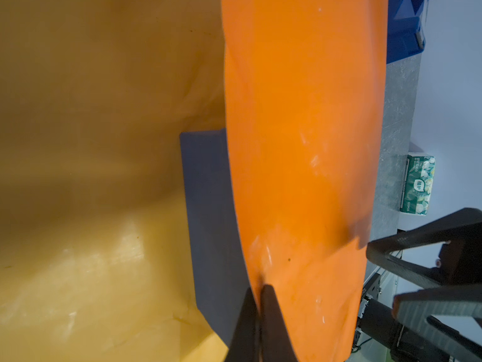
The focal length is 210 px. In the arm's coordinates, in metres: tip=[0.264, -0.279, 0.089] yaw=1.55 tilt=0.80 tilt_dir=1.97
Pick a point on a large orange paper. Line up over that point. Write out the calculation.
Large orange paper: pixel (305, 52)
Spot straight below the gripper: (179, 243)
Error right in the picture ≈ 0.017 m
Error up in the picture ≈ 0.096 m
Picture right, in the arm's axes = (cos(yaw), sin(yaw)) = (cos(1.55), sin(1.55)) = (0.021, 1.000)
Picture up, in the arm's axes = (-sin(yaw), cos(yaw)) = (-1.000, 0.021)
Move = error right × picture right + error up × picture up = 0.017 × (0.021, 1.000) + 0.096 × (-1.000, 0.021) = (-0.096, 0.019) m
Target = tip + move = (0.264, -0.279) + (-0.096, 0.019) = (0.168, -0.260) m
Distance to move = √((-0.096)² + 0.019²) = 0.098 m
Lined up to begin with (within 0.02 m)? 0.098 ≥ 0.02, so no
